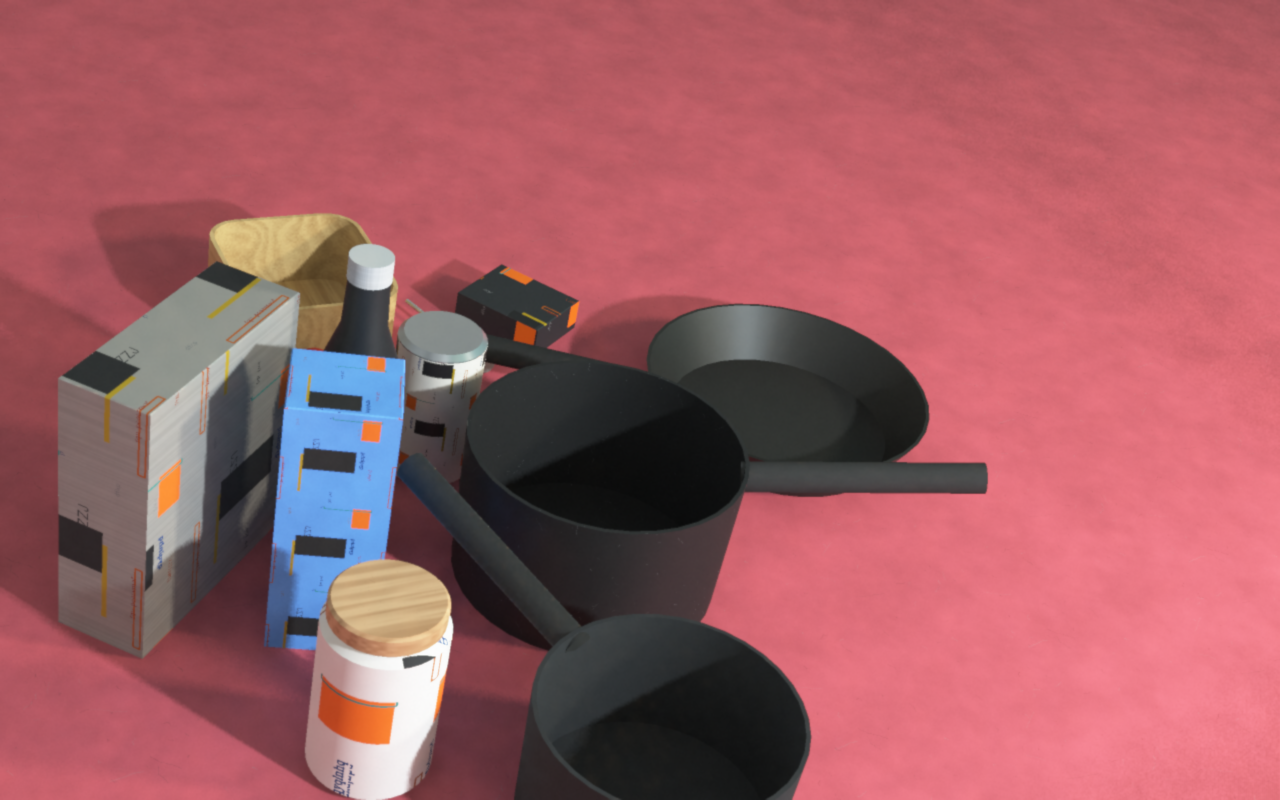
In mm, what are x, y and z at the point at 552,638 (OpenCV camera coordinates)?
(-54, 148, 1108)

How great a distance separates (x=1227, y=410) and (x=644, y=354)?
1.823 ft

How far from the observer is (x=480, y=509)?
1.206 metres

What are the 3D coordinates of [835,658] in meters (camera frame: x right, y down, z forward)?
(0.140, 0.185, 1.273)

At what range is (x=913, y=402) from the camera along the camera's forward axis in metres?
1.502

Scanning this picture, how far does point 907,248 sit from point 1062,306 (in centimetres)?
16.5

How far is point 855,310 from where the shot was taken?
66.34 inches

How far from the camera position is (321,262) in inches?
60.80

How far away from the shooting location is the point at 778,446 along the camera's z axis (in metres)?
1.470

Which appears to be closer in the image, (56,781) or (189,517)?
(56,781)

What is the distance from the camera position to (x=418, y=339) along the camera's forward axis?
1.289m

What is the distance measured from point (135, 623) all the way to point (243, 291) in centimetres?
22.4

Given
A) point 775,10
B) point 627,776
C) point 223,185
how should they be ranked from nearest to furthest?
point 627,776, point 223,185, point 775,10

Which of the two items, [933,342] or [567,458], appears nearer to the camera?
[567,458]

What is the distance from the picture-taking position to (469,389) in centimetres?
130.5

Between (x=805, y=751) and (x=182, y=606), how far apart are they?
425 mm

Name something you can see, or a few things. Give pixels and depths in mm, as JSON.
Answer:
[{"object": "pot", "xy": [629, 480], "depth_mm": 1371}, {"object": "can", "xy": [439, 386], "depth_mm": 1290}]

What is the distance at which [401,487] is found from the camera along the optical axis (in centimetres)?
134.2
